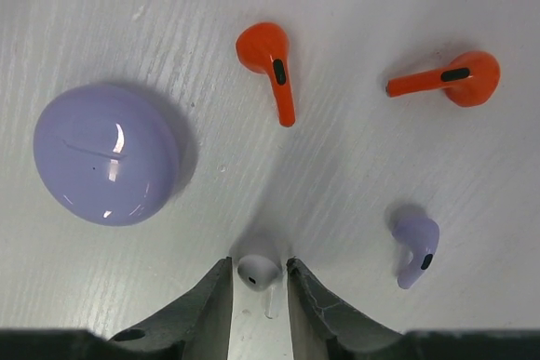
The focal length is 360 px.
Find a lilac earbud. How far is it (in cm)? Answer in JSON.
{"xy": [418, 233], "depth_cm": 13.3}
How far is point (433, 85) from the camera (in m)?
0.11
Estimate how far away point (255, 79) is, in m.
0.12
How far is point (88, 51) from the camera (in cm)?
12.2
